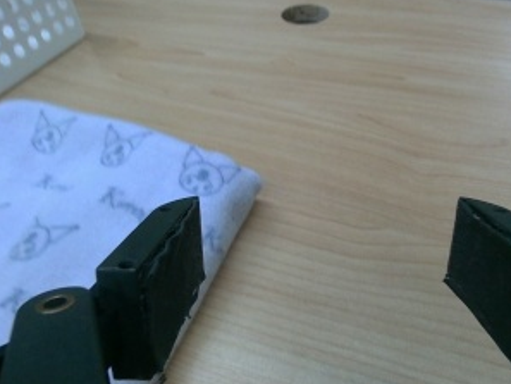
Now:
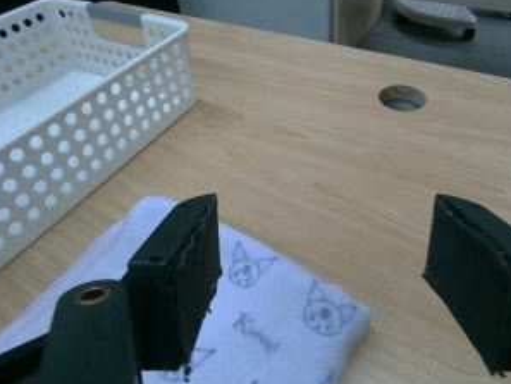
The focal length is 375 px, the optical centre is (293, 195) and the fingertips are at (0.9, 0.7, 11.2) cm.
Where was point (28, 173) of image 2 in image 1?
out of view
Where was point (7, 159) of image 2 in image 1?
out of view
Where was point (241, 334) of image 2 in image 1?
[110, 208]
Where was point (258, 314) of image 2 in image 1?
[130, 186]
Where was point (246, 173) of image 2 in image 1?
[139, 89]
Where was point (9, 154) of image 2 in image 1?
out of view
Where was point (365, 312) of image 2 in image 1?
[251, 175]
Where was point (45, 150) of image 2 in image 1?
out of view
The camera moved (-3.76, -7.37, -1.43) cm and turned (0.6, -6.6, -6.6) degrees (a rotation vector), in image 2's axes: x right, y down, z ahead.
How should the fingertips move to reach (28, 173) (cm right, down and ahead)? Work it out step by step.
Match in image 1: out of view, so can't triangulate
Depth by eye: about 25.8 cm
Right of the camera: about -18.4 cm
Down from the camera: about -1.6 cm
From the fingertips = (right, down, depth) - fingertips = (-18.4, -1.6, 25.8) - (0.9, 0.7, 11.2) = (-19.3, -2.3, 14.6) cm
Would the fingertips close on that exact spot? no
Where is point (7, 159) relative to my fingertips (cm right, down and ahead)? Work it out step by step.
Match in image 1: out of view, so can't triangulate
Depth by eye: about 24.1 cm
Right of the camera: about -18.6 cm
Down from the camera: about -2.4 cm
From the fingertips = (right, down, depth) - fingertips = (-18.6, -2.4, 24.1) - (0.9, 0.7, 11.2) = (-19.5, -3.1, 12.9) cm
Would the fingertips close on that exact spot? no
